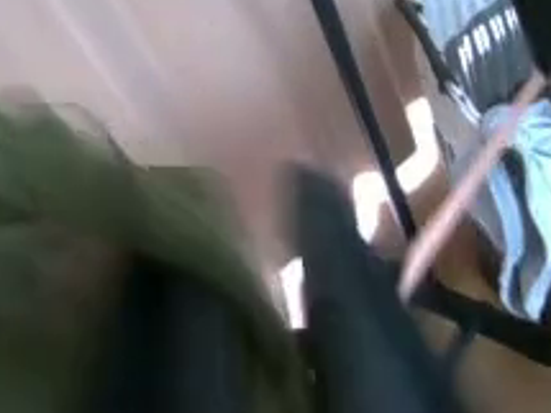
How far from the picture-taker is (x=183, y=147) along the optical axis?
105.6 cm

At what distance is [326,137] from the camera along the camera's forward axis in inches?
49.66

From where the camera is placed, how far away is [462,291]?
1.33m

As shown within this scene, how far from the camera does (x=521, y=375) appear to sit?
4.076 feet

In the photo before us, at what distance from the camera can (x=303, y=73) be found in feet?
3.81

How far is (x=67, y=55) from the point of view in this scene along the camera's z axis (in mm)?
878
